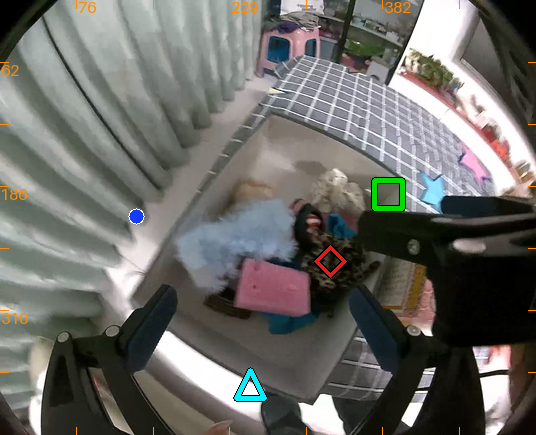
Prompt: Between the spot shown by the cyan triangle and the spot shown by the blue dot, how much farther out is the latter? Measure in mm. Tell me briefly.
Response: Just about 146 mm.

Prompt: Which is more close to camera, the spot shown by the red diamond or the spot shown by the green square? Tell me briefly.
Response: Should be the spot shown by the red diamond.

